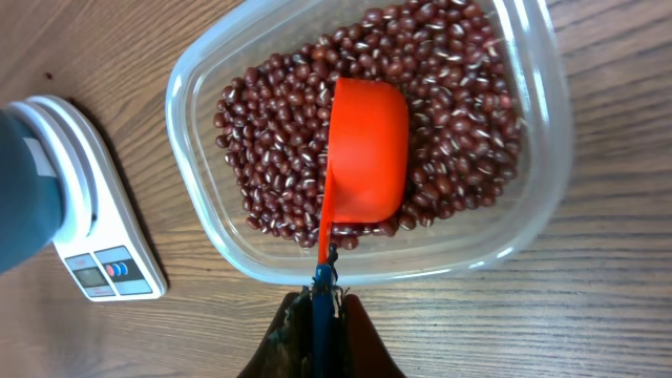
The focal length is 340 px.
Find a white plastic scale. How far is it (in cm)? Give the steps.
Pixel: (106, 255)
Endpoints: (36, 96), (125, 299)
Span in the image = √((125 − 36)² + (299 − 96)²) = 222 px
Physical span ≈ 21.5 cm
Depth = focal length × physical span ÷ span in the image = 340 × 21.5 ÷ 222 = 32.9 cm
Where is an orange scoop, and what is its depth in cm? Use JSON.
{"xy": [368, 156], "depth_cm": 13.1}
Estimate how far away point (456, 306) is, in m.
0.20
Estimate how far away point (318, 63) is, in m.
0.15
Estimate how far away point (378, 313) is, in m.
0.23
